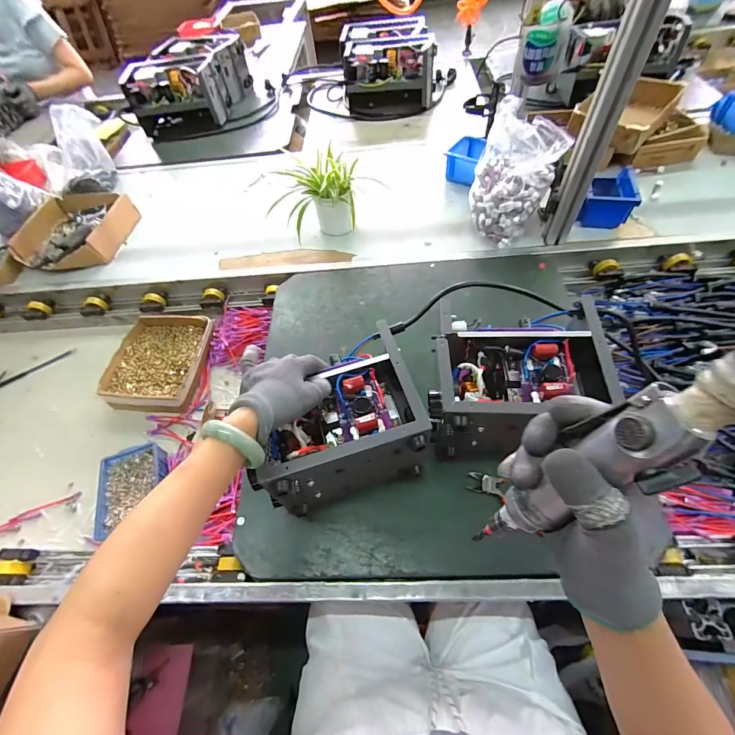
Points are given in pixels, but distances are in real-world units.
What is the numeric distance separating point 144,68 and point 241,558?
1516mm

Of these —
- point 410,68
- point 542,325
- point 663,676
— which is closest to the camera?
point 663,676

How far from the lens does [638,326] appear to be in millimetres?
701

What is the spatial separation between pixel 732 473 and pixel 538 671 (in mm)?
422

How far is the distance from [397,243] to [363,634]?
2.489 feet

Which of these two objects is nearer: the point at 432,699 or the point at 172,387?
the point at 432,699

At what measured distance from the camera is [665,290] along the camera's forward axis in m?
0.742

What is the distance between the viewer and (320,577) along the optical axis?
480mm

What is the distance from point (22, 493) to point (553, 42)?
44.48 inches

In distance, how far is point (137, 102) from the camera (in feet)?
3.784

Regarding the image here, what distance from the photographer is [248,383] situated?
16.95 inches

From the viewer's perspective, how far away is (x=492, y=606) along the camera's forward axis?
56.3 cm

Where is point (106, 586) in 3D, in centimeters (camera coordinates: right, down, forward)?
(-19.0, 15.9, 26.2)

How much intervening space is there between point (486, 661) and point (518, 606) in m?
0.102

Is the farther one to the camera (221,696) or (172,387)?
(221,696)

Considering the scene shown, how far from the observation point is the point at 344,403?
46.5cm

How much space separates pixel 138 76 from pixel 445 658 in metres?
1.733

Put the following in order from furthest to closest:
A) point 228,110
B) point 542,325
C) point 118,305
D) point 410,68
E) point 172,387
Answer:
point 228,110 > point 410,68 > point 118,305 > point 172,387 > point 542,325

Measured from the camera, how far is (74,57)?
1.477m

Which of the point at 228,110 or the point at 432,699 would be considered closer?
the point at 432,699

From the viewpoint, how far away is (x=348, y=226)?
84.3 cm

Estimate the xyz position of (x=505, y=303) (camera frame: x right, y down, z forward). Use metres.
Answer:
(0.311, -0.144, 0.813)

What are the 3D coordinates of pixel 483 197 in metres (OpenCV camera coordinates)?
(0.243, -0.354, 0.750)
